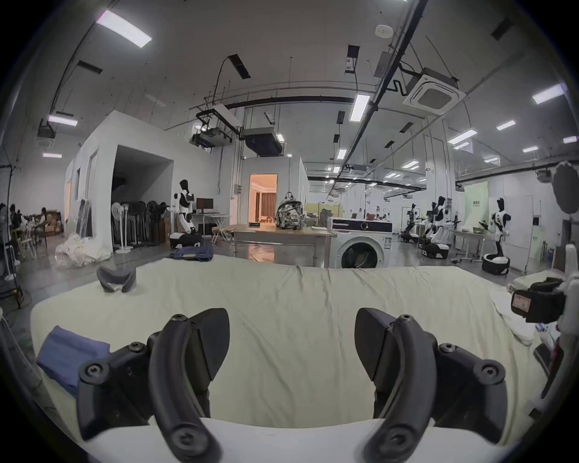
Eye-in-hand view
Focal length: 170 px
- the point at (138, 261) observed depth (m): 2.25
- measured distance the point at (138, 261) to the point at (325, 212) (m): 5.68
- depth at the point at (282, 290) (m): 0.66
- the point at (325, 212) distance from viewpoint (m): 6.11
- the point at (208, 221) z distance from camera (m): 5.35
- distance between the point at (398, 300) and the point at (282, 290) (m): 0.46
- nearer of the point at (253, 153) and the point at (435, 200): point at (435, 200)
